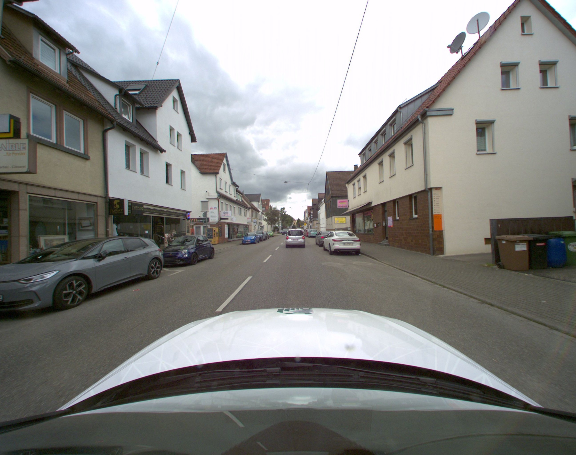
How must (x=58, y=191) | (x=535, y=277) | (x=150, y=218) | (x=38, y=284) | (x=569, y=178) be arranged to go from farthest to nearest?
(x=150, y=218)
(x=569, y=178)
(x=58, y=191)
(x=535, y=277)
(x=38, y=284)

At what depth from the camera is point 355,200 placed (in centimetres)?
2296

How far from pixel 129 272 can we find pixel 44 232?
6329 millimetres

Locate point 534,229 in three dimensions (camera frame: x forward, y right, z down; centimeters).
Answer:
(739, 832, 12)

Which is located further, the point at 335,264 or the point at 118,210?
the point at 118,210

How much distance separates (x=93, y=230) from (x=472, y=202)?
58.3 ft

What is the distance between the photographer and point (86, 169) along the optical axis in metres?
9.67

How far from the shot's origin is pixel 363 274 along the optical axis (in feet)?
23.9

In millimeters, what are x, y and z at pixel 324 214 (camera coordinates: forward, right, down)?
(48781, 7238, -2633)

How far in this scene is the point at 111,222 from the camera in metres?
10.8

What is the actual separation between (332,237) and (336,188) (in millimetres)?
27134

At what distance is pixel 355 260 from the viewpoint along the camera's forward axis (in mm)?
10516

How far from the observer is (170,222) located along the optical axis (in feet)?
61.1

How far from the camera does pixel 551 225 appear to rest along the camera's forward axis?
7.42 metres

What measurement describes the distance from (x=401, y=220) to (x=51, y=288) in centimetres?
1483

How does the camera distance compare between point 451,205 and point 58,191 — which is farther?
point 451,205

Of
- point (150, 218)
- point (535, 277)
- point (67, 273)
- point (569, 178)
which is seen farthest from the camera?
point (150, 218)

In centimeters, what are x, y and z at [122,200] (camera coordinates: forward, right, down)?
(1136, -895, -133)

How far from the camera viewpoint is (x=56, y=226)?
9.37 m

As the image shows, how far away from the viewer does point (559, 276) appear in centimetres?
561

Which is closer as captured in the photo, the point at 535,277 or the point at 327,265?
the point at 535,277

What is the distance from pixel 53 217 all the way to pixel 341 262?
12.7m

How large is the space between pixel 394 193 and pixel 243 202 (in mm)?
31412
